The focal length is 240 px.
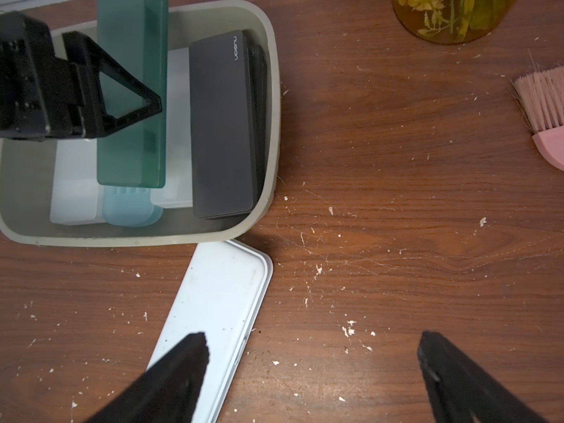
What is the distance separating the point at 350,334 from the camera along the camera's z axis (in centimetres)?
25.7

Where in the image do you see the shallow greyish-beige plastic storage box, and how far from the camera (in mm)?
(118,238), 261 mm

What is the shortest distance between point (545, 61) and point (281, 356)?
1.455ft

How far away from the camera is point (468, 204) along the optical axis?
250 mm

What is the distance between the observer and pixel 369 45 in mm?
306

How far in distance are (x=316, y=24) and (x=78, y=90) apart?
291mm

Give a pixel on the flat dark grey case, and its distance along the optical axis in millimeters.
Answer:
(223, 127), 273 millimeters

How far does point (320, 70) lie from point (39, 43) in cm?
26.8

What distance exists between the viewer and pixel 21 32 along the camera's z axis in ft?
0.542

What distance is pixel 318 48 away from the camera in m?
0.322

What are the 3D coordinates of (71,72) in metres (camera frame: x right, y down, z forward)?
(-0.153, -0.095, 0.187)

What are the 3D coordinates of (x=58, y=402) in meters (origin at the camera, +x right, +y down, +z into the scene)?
(-0.283, 0.225, 0.323)

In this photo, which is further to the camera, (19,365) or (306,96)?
(19,365)

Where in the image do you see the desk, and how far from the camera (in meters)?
(394, 220), 0.266 meters

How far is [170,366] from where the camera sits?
8.5 cm

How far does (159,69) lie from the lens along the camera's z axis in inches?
10.64

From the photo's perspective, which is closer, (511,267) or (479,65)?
(511,267)

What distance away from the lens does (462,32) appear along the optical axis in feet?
0.870

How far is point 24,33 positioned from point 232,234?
7.37 inches

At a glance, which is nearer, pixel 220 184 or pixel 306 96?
pixel 220 184
